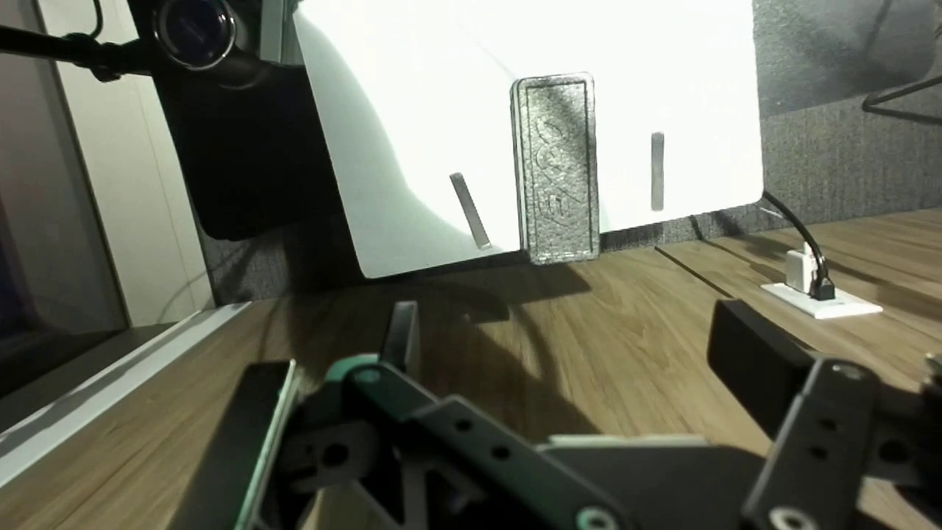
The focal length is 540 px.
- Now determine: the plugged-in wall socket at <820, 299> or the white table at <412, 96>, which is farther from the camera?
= plugged-in wall socket
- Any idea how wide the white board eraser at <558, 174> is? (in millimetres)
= 54
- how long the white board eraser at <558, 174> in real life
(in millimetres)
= 124
